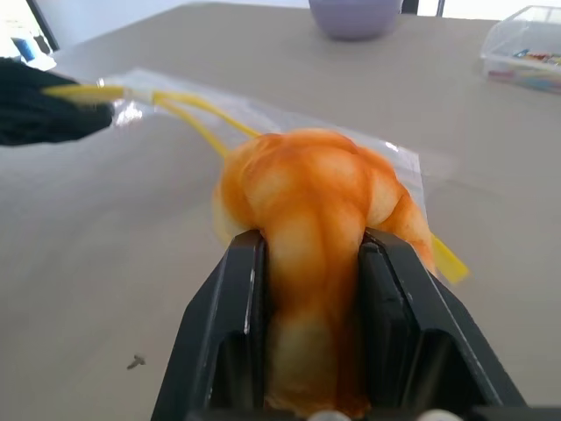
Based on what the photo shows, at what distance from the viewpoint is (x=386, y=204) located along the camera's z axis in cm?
9.1

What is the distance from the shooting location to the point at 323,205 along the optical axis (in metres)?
0.075

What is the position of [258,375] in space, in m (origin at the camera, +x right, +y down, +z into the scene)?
(-0.003, 0.031, 0.064)

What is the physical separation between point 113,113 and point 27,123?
34 mm

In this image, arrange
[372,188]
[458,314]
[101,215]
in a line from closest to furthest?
[458,314]
[372,188]
[101,215]

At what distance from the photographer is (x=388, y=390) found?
2.50 inches

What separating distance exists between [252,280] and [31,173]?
1.029 ft

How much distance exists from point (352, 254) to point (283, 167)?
0.026 m

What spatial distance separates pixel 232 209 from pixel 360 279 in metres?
0.039

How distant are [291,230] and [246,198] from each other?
0.019 m

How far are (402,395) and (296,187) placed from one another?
0.046 meters

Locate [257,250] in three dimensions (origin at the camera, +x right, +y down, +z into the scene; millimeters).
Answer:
(-4, 8, 74)

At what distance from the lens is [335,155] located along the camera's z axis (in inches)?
3.35

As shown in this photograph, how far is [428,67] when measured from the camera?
400mm

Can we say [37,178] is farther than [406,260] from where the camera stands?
Yes

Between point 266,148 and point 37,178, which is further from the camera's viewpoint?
point 37,178

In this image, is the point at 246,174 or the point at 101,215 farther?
the point at 101,215

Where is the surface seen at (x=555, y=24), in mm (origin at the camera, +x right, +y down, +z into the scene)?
(301, -201, 368)

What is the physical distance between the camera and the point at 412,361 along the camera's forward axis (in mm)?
61

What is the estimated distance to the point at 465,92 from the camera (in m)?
0.347

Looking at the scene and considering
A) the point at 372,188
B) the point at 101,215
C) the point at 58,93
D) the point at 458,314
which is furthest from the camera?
the point at 101,215

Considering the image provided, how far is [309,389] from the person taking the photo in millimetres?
70

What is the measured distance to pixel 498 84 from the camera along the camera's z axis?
35.4 centimetres
